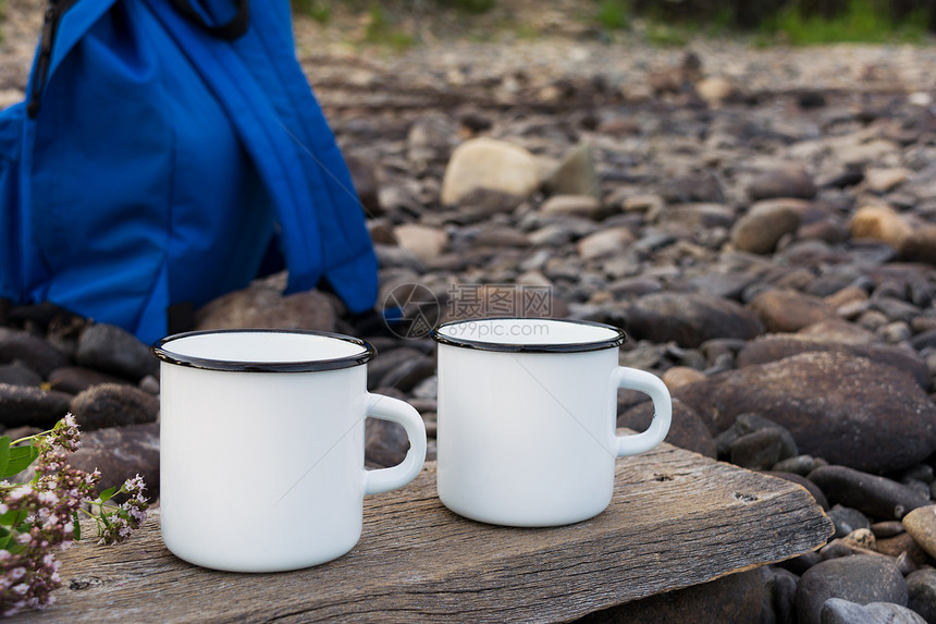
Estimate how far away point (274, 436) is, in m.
1.024
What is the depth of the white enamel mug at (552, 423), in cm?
116.5
